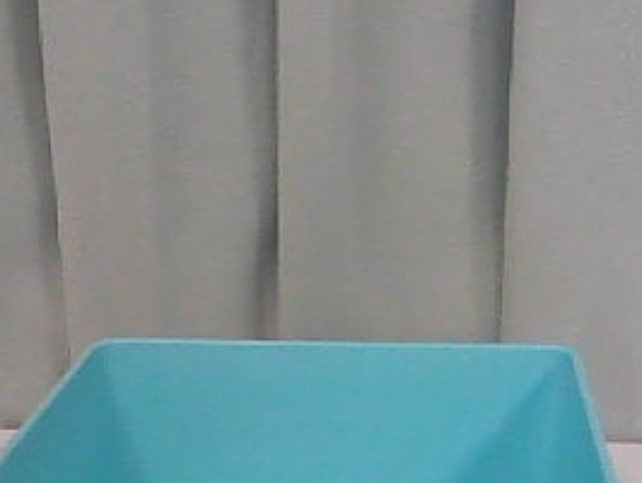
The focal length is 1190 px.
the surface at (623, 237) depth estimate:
63.3 cm
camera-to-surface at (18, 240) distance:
69.2 cm
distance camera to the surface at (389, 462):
58.2 cm
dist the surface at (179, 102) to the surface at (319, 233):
10.1 cm
